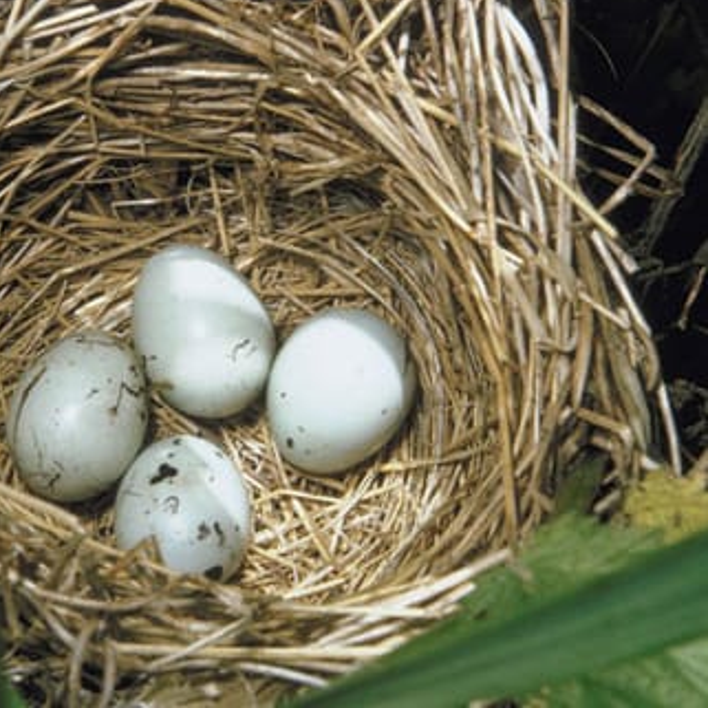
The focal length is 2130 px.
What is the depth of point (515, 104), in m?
0.271
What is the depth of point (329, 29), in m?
0.291
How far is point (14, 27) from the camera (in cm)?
28.7
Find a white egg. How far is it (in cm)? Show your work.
Pixel: (201, 331)
Opposite edges: (168, 248), (232, 413)
Span in pixels = sqrt((232 - 168)^2 + (413 - 248)^2) = 177 px
Physical span ≈ 2.5 cm
Depth = focal length * physical span / span in pixels = 2130 * 2.5 / 177 = 30.1 cm
